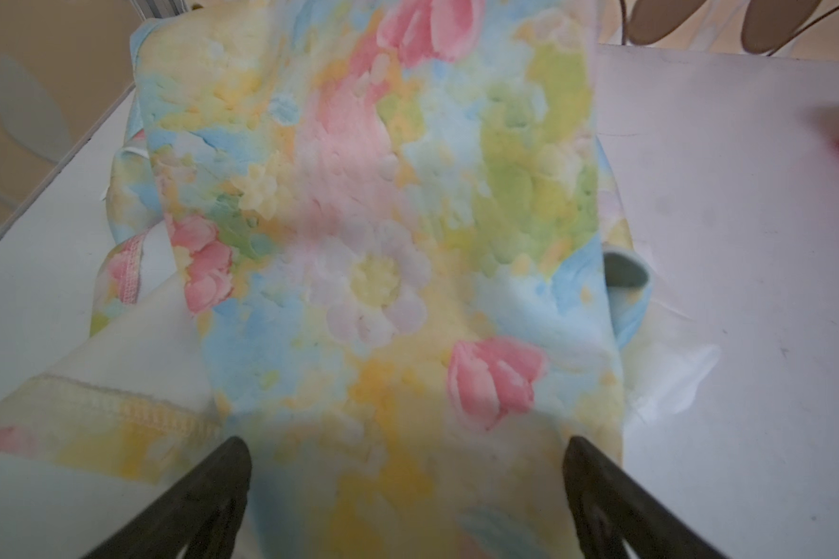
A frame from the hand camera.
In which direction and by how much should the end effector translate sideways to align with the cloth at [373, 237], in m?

0.012 meters left, approximately.

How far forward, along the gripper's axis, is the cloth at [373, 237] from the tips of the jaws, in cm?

Roughly 5.1 centimeters ahead of the tips.

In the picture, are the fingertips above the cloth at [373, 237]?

No.

